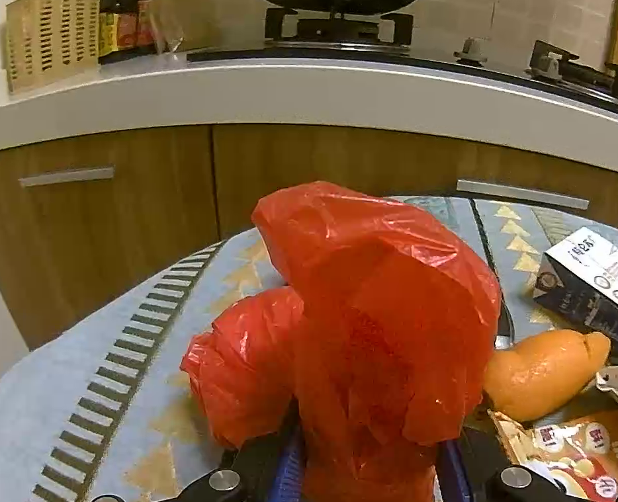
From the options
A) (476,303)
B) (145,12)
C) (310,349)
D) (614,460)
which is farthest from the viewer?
(145,12)

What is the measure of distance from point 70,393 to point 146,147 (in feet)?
0.83

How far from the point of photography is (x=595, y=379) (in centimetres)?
15.3

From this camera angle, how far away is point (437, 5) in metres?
0.74

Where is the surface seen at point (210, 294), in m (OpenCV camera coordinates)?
(-0.061, 0.026, 0.245)

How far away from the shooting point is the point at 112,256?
1.437 feet

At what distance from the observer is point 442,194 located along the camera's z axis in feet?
1.20

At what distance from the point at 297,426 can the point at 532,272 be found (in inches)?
8.64

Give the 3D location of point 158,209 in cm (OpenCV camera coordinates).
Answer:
(-15.6, -4.5, 40.1)

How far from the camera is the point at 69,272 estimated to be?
457 millimetres

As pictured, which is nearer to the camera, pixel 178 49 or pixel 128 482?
pixel 128 482

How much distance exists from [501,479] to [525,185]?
0.35 metres

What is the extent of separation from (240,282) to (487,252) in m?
0.17

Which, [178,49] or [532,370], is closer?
[532,370]

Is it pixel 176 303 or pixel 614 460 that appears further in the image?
pixel 176 303

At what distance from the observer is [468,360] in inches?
3.11

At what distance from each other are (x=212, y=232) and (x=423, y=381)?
356 millimetres

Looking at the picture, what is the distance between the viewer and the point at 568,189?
1.119ft

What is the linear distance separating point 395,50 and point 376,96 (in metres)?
0.25

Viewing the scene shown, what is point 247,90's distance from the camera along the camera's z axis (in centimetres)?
32.6

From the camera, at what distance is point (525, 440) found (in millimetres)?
132

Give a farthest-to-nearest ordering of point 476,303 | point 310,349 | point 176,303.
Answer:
point 176,303, point 310,349, point 476,303

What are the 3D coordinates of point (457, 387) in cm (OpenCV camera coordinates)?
(3.2, 3.0, 8.1)
